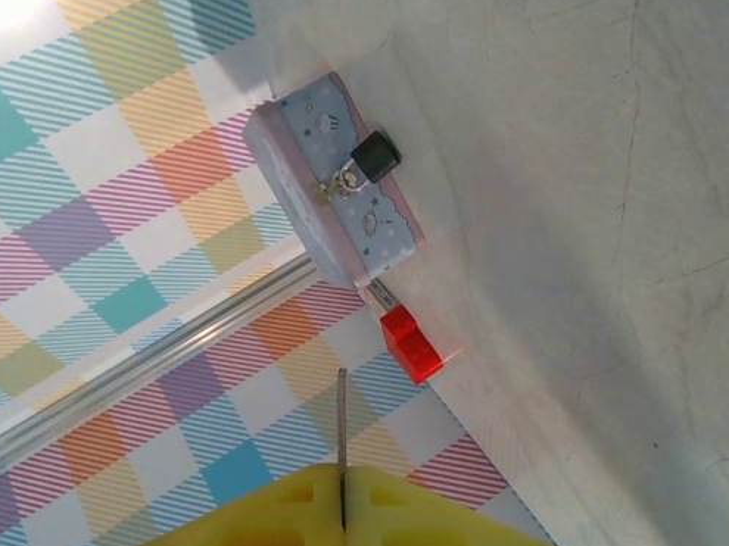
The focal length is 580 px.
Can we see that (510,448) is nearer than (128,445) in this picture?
Yes

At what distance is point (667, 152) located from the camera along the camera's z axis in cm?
22.9

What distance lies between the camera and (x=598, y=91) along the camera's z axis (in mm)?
243

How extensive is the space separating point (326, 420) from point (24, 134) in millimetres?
542

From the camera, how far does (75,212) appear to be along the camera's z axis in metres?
0.673

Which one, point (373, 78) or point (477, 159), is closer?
point (477, 159)

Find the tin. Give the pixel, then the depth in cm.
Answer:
(335, 193), 47.8 cm

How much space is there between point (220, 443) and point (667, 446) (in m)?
0.656

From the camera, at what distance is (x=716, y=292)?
0.247 meters

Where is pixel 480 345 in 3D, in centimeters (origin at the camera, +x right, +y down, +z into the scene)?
(10.5, 6.6, 53.1)

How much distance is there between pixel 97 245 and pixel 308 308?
355 mm

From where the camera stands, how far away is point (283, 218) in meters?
0.889

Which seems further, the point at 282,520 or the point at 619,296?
the point at 619,296

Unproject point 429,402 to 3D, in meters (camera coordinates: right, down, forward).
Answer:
(0.094, 0.189, 0.849)

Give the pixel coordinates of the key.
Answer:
(342, 421)

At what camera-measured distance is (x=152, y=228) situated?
0.757 meters

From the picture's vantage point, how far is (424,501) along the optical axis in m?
0.077

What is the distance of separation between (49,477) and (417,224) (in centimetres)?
71.9

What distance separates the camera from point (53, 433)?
87.8 cm
